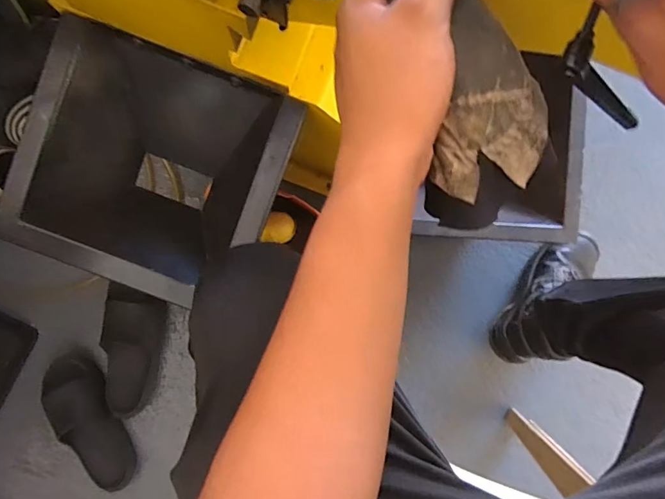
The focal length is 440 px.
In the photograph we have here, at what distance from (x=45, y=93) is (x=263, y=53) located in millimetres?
246

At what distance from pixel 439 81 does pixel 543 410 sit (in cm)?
85.3

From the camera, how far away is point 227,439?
241mm

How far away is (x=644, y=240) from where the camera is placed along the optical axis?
35.37 inches

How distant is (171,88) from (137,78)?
0.141ft

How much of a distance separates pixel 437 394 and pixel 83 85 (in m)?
0.77

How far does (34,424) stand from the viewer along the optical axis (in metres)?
0.86

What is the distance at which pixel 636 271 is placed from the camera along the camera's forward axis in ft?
3.01

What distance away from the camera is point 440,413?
33.37 inches

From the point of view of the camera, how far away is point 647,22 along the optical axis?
204mm

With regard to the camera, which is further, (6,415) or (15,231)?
(6,415)

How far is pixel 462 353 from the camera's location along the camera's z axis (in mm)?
878

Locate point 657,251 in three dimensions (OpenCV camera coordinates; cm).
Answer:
(64.0, 0.5, 89.0)

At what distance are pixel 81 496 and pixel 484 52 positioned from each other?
45.13 inches

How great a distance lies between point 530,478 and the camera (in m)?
0.82

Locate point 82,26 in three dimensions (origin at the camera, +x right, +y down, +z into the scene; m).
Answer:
(-0.283, -0.252, 0.491)

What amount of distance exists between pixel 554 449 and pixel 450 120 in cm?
68.2

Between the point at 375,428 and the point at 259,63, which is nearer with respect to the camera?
the point at 375,428

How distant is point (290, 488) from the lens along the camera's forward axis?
0.687 feet

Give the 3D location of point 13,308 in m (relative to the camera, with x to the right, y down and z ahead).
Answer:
(-0.612, 0.113, 0.813)

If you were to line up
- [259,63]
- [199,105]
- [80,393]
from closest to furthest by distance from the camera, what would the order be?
[259,63]
[199,105]
[80,393]

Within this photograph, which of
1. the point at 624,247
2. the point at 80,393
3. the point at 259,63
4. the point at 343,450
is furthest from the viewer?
the point at 624,247

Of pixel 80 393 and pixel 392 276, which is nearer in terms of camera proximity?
pixel 392 276
